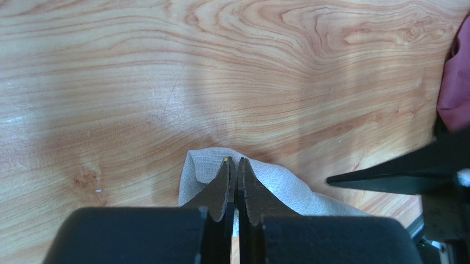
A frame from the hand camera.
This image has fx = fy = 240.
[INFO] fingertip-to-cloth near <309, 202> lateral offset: 6cm right
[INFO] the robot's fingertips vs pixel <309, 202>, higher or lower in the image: higher
